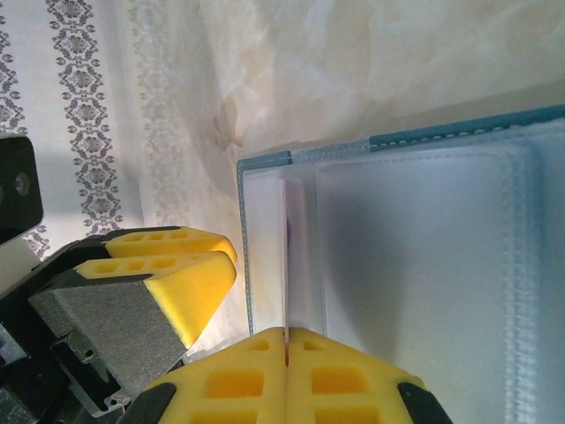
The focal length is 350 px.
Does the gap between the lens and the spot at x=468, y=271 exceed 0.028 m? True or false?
true
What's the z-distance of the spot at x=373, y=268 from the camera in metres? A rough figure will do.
0.09 m
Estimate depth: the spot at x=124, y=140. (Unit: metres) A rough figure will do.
0.69 m
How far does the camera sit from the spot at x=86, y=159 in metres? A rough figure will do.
0.66 m
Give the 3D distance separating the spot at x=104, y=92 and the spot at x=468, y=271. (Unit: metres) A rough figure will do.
0.74 m
